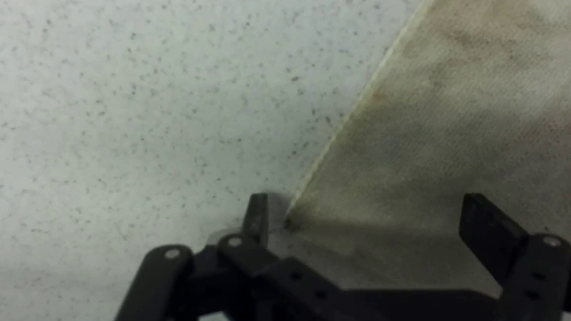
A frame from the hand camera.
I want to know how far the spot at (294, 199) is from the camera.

Around 0.165 metres

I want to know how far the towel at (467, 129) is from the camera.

Around 0.149 metres

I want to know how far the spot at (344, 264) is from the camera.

Around 0.178 metres

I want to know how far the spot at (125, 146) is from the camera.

Around 0.157 metres

